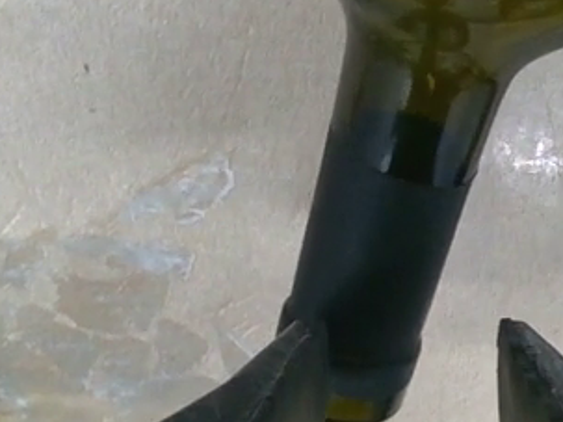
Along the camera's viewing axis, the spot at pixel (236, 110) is 8 inches out.
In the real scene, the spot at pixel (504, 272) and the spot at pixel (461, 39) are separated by 4 inches, point to point.
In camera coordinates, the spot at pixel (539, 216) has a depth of 8 inches.
